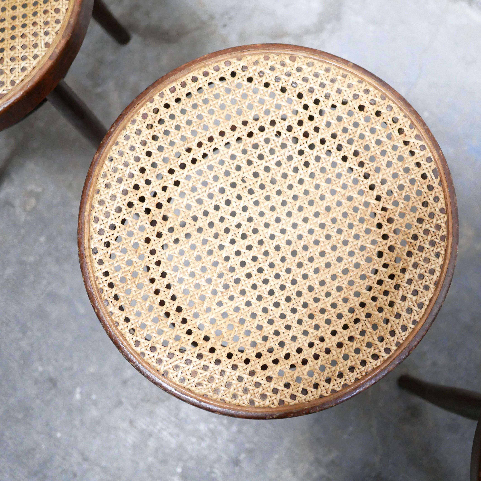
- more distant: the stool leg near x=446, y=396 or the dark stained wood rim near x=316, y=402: the stool leg
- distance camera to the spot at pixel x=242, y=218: 60.5 cm
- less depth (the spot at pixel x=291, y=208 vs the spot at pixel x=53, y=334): the spot at pixel x=291, y=208
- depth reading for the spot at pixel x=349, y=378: 56.9 cm
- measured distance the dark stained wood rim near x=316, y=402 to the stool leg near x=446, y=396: 25.7 cm
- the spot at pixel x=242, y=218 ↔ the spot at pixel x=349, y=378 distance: 19.9 cm
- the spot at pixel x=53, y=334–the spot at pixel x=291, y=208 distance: 51.9 cm
